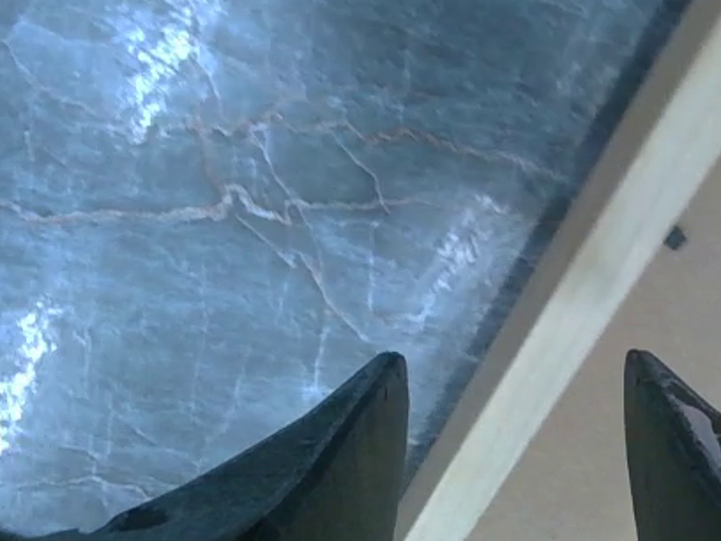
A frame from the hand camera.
Query: Is the spot at pixel 271,476 in excess of 20 centimetres from the lens?
(A) Yes
(B) No
Result: B
Query: At what distance from the camera does the spot at pixel 324,59 appear?
(A) 15 centimetres
(B) 7 centimetres
(C) 3 centimetres
(D) 31 centimetres
Result: A
Query: Checking: how far is the spot at pixel 64,304 from the spot at pixel 718,294?
(A) 7 centimetres
(B) 30 centimetres
(C) 4 centimetres
(D) 15 centimetres
Result: D
Query: Does the gap between the lens and the spot at pixel 283,421 exceed 40 centimetres?
(A) Yes
(B) No
Result: B
